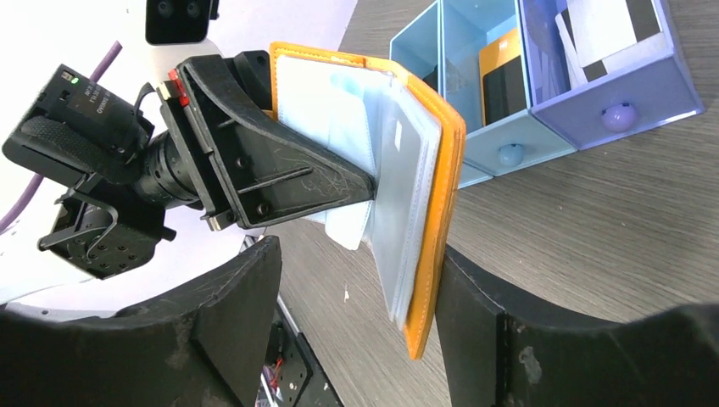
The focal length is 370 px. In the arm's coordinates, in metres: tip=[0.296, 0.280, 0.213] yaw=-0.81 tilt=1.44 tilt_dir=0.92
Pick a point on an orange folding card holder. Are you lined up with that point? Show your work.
Orange folding card holder: at (448, 169)
Where the gripper would land if it went straight down: (383, 254)
Gap right in the picture: about 0.059 m
Gap up in the picture: about 0.001 m
Picture right, in the arm's axes = (cos(yaw), sin(yaw)) = (cos(-0.81), sin(-0.81)) = (0.689, -0.724)
Picture up, in the arm's axes = (-sin(yaw), cos(yaw)) = (0.724, 0.689)
Move = gap right * picture right + gap up * picture up = 0.059 * (0.689, -0.724) + 0.001 * (0.724, 0.689) = (0.041, -0.042) m
New position = tip + move = (0.296, 0.280) + (0.041, -0.042) = (0.337, 0.238) m
Distance to move = sqrt(0.041^2 + (-0.042)^2) = 0.059 m
Lined up (within 0.02 m)? 0.059 >= 0.02, so no
